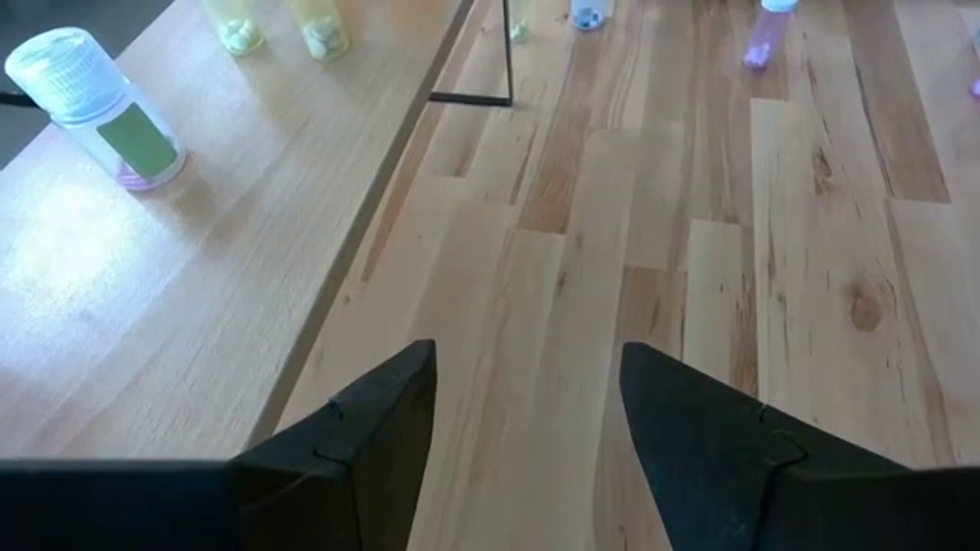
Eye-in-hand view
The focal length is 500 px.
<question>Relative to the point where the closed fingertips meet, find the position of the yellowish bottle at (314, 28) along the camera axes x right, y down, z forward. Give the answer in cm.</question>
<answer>(-10.4, -15.2, 15.1)</answer>
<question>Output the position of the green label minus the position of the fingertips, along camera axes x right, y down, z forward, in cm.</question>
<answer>(-16.2, -7.7, 10.5)</answer>
